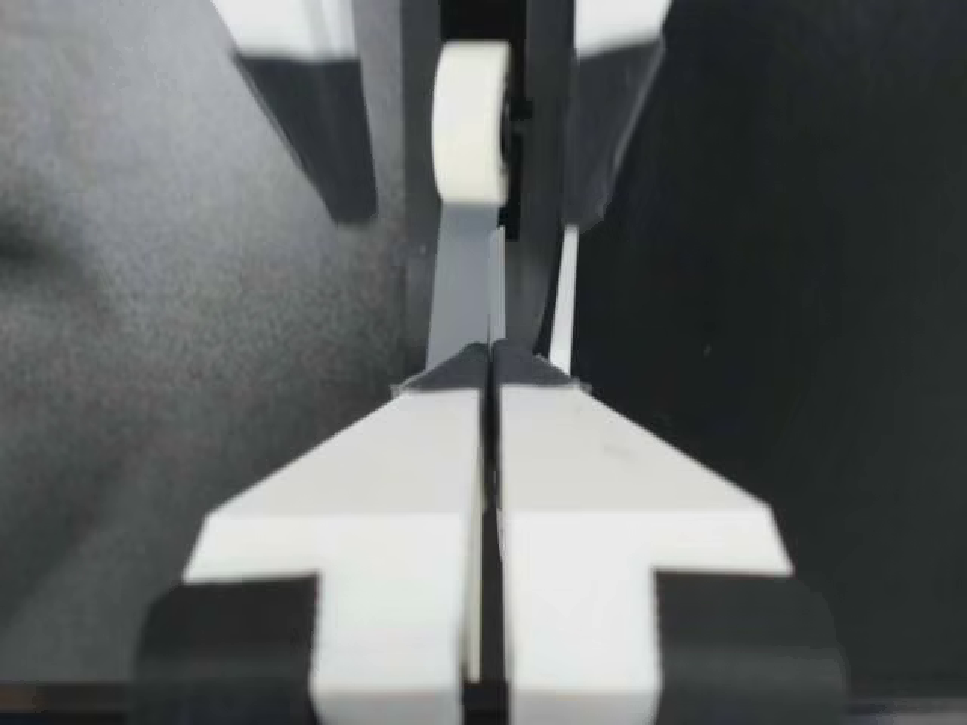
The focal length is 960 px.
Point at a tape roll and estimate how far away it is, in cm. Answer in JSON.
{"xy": [472, 68], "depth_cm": 28.9}
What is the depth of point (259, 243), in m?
0.376
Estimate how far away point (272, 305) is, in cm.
38.1
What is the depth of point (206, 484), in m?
0.401
